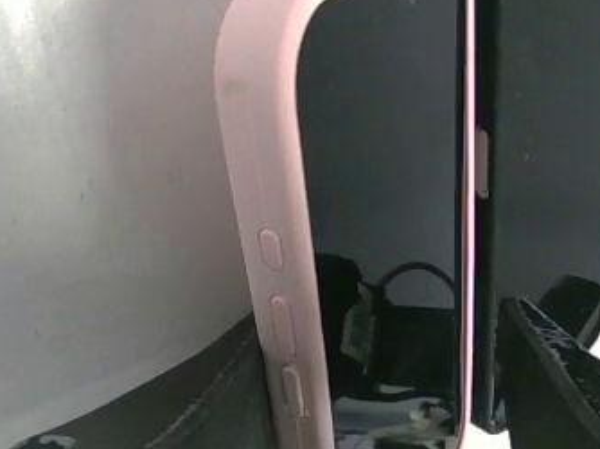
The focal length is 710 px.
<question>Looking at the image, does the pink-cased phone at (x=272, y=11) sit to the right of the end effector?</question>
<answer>No.</answer>
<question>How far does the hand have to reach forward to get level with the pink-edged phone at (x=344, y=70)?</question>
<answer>1.3 cm ahead.</answer>
